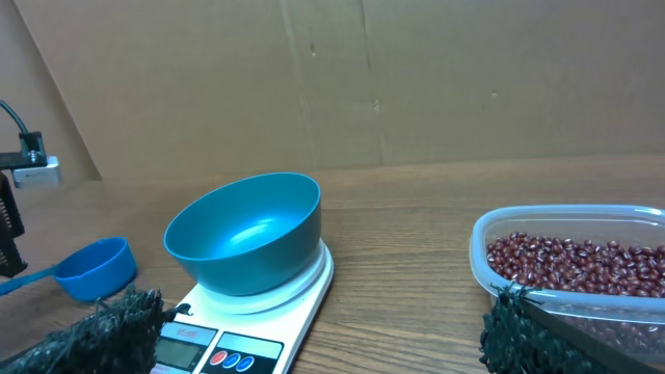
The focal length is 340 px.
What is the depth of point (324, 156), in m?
0.68
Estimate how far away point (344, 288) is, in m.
0.37
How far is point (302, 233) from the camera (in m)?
0.31
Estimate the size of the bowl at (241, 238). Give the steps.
Real size: about 13.4 cm
Edge pixels: (181, 264), (319, 208)
Apparent size = sqrt((319 - 181)^2 + (264 - 208)^2) = 149 px
